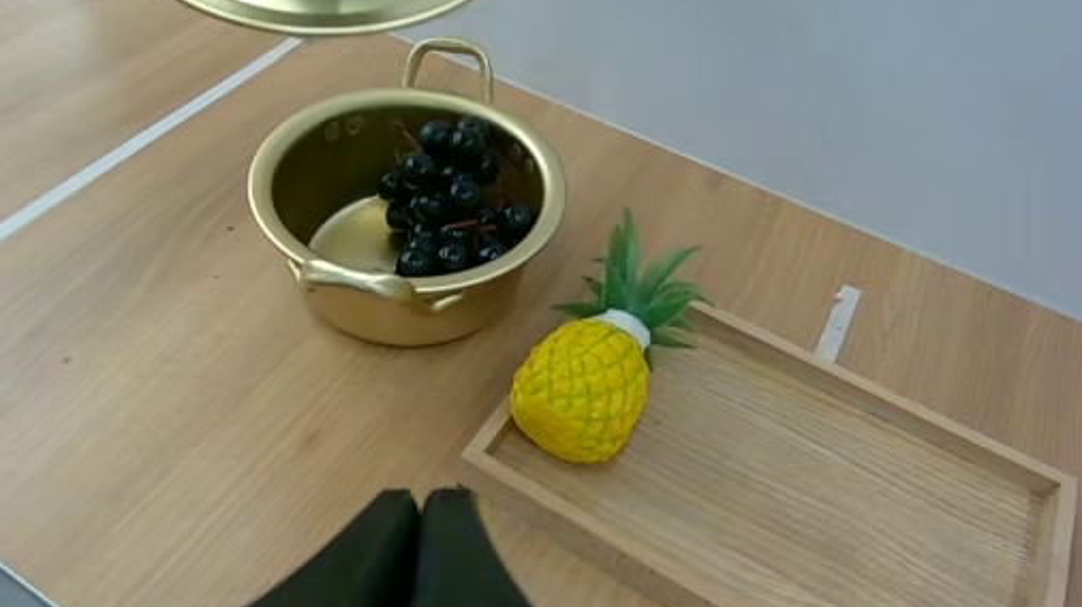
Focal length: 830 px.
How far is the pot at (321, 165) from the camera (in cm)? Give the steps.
Real span ≈ 15.9 cm
Edges: (347, 94), (491, 322)
Span in pixels = √((491 - 347)² + (322 - 94)²) = 270 px
Distance from the camera = focal length · real span / span in pixels = 830 · 15.9 / 270 = 48.9 cm
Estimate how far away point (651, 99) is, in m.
0.577
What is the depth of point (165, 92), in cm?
58.5
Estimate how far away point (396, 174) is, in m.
0.474
